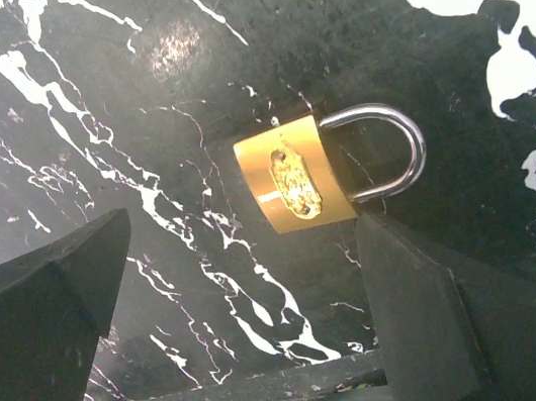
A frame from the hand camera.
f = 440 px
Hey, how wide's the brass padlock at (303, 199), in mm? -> 33 mm
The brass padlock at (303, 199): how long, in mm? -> 56 mm
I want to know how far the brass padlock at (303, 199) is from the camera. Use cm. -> 14.0 cm
